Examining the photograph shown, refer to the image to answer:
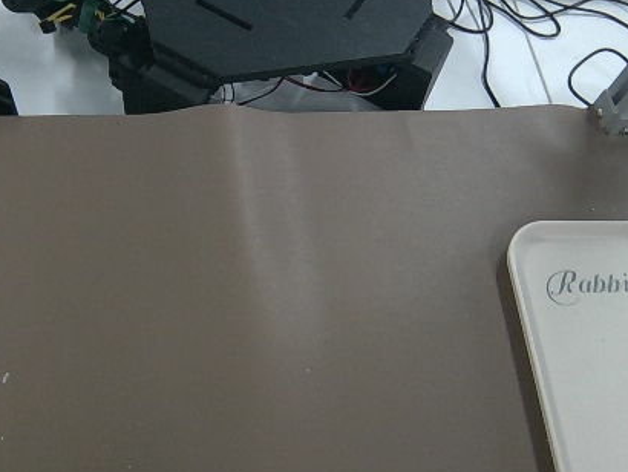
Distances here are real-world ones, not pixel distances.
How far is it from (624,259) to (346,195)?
0.702ft

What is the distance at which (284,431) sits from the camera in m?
0.448

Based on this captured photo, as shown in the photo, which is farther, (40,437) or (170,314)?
(170,314)

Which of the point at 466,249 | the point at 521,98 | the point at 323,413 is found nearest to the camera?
the point at 323,413

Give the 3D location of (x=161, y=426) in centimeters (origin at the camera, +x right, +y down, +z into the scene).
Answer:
(-9.4, 11.8, 43.7)

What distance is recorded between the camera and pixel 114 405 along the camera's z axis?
438 mm

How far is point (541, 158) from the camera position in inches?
22.99

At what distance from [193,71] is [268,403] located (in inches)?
10.33

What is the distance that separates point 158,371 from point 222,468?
0.073 metres

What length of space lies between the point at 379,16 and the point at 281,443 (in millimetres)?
361

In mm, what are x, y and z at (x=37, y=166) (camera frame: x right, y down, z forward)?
(-201, -51, 507)

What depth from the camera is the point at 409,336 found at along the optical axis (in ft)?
1.618

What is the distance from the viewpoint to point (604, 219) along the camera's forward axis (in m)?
0.566

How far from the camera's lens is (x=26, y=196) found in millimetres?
494

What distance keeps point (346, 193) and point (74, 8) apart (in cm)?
34.5

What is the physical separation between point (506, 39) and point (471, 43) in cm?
4.4

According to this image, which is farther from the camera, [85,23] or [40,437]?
[85,23]

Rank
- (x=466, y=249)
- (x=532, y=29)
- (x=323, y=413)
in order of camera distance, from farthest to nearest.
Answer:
(x=532, y=29)
(x=466, y=249)
(x=323, y=413)

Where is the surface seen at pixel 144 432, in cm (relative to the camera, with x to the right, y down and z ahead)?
(-10.4, 12.1, 43.3)

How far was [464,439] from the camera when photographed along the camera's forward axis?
1.527 ft

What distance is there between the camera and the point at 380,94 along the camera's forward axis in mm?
690

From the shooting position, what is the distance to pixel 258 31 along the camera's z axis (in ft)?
1.879
